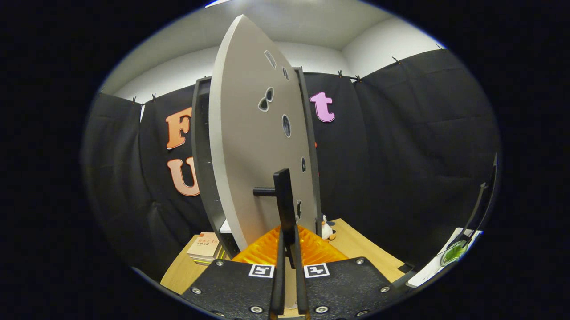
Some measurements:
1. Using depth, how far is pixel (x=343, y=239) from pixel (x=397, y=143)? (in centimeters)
78.9
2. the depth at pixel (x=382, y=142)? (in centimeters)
89.6
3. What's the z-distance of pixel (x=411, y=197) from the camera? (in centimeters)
70.0
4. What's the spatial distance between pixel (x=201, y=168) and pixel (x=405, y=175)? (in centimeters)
111.5
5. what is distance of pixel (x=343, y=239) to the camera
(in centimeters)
68.2
